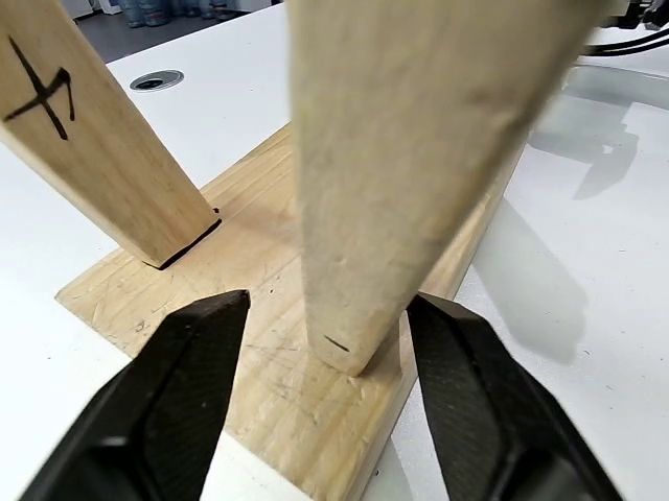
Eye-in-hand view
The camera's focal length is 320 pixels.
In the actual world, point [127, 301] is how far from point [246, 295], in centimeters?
They're about 8.9 cm apart.
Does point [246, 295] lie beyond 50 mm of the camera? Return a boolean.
true
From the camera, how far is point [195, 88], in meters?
It's about 0.379 m away.
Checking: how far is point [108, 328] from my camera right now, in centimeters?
Roughly 15.4 cm from the viewpoint.
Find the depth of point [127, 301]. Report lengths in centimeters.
Roughly 16.1 cm from the viewpoint.
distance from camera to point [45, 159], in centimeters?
11.5 cm from the camera.
